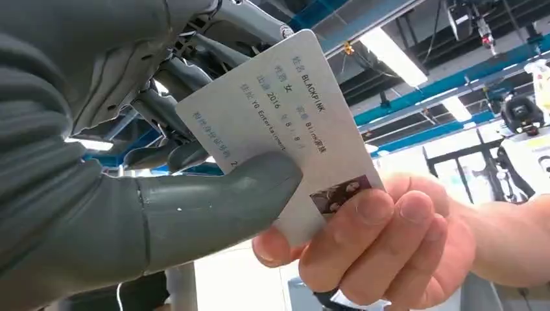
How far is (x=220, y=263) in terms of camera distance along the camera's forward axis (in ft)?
1.572

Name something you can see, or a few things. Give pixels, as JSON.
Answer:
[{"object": "card", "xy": [286, 129]}]

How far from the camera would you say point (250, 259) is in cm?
52.8
